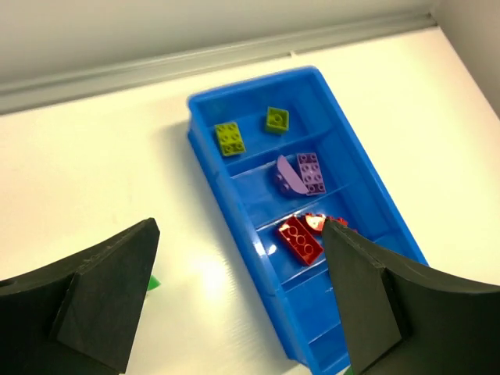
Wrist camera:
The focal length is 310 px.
Which is it in the photo: is the purple brick at (308, 162) to the left or to the right of the green lego at (230, 140)?
=> Right
Does a 50 centimeters forward stroke of the gripper leave the fingertips short of the purple brick at (308, 162)?
=> No
Does a forward translation of 42 centimeters leave the gripper's fingertips short of the point level with the green lego at (230, 140)?
=> No
